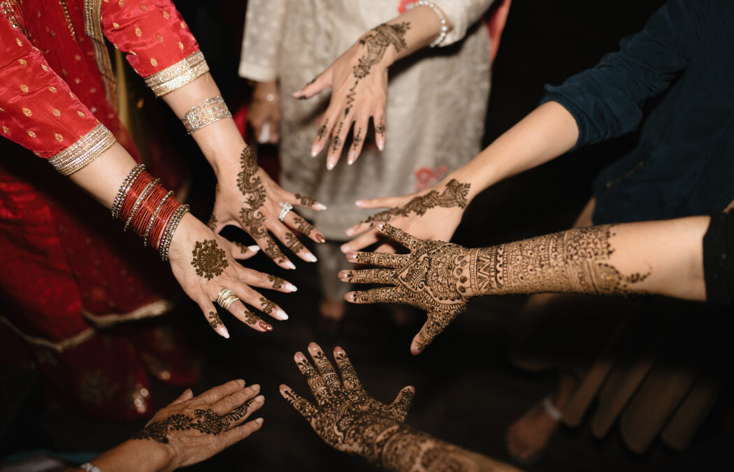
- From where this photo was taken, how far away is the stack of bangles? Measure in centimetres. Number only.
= 43.9
